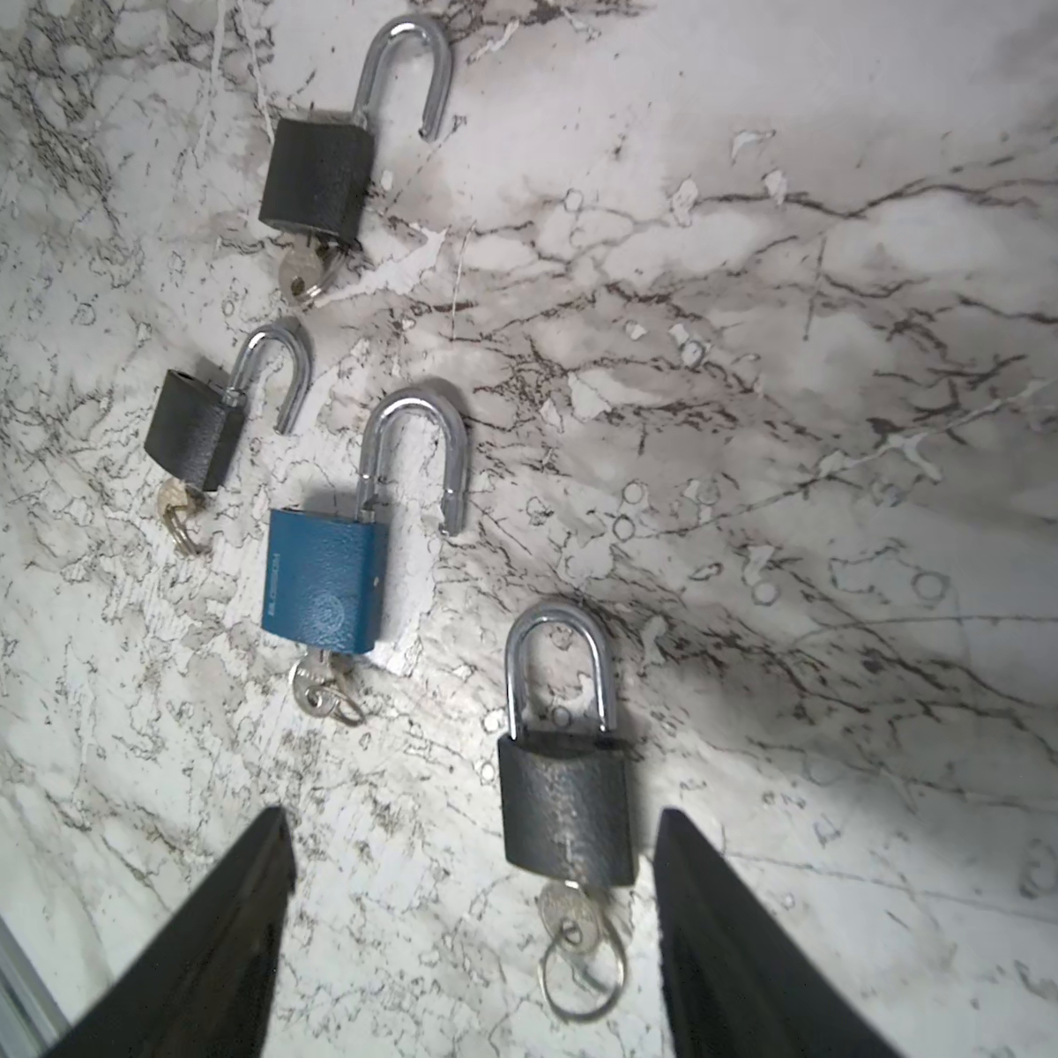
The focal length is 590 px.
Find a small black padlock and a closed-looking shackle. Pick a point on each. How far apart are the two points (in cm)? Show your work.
Small black padlock: at (558, 769), depth ~ 13.6 cm
Closed-looking shackle: at (552, 611), depth ~ 14.5 cm
Difference across the image ~ 3.3 cm
Depth difference = 14.5 - 13.6 = 0.9 cm
Straight-line distance = sqrt(difference across the image**2 + depth difference**2) = sqrt(3.3**2 + 0.9**2) = 3.4 cm
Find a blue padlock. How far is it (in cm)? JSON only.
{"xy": [323, 600], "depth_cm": 16.6}
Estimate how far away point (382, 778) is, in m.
0.174
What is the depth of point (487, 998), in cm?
15.8
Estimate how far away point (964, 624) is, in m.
0.112
